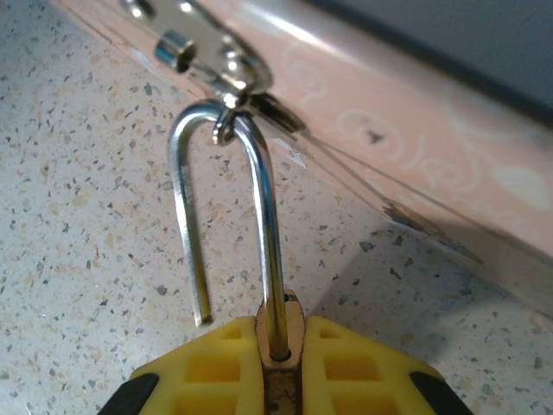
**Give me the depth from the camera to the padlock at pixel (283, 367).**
7.3 cm.

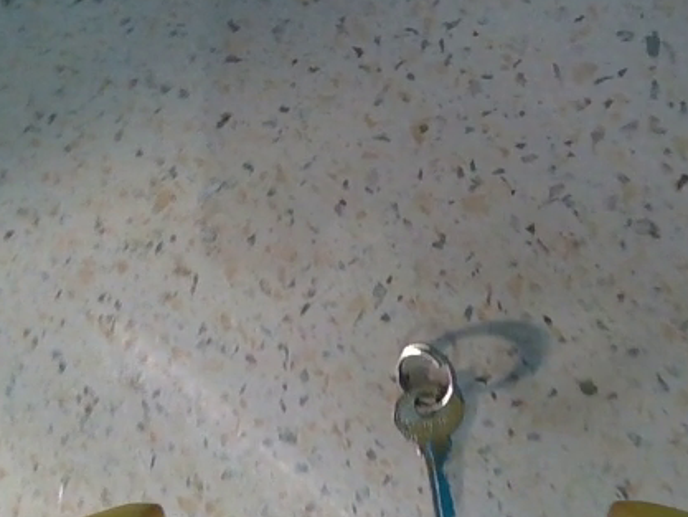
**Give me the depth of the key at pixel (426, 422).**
14.4 cm.

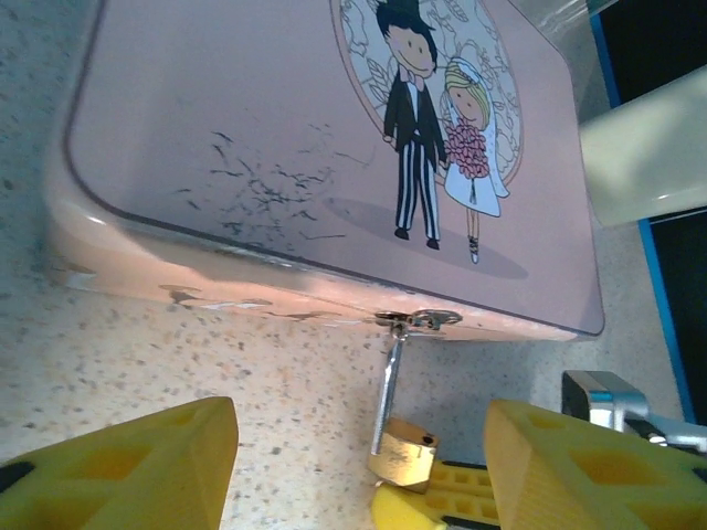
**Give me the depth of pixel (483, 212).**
17.6 cm.

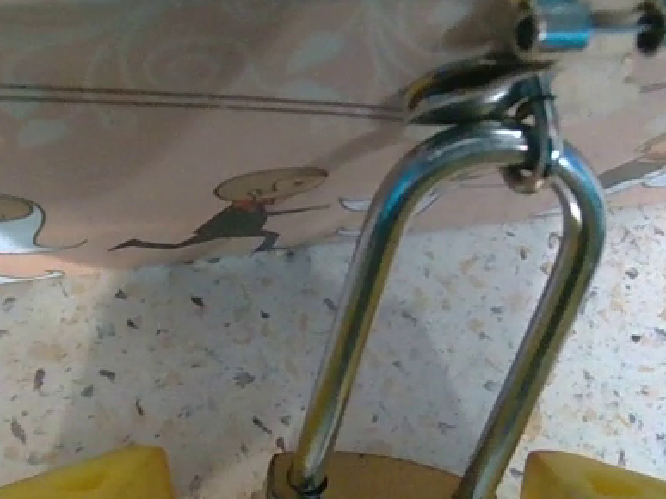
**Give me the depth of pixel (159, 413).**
10.0 cm.

